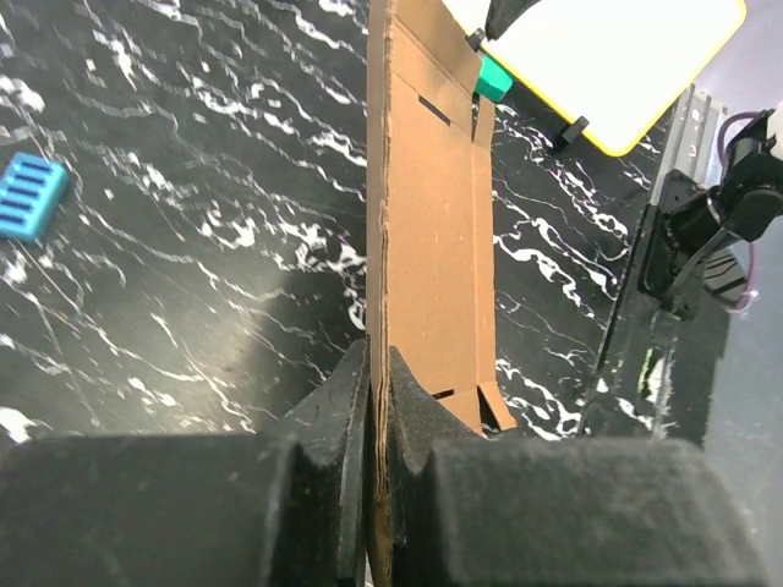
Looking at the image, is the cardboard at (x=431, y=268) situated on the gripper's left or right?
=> right
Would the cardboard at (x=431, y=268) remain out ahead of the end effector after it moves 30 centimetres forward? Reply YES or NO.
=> NO
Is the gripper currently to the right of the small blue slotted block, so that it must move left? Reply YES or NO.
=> YES
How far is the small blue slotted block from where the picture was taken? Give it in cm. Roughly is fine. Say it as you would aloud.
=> thirty-three centimetres
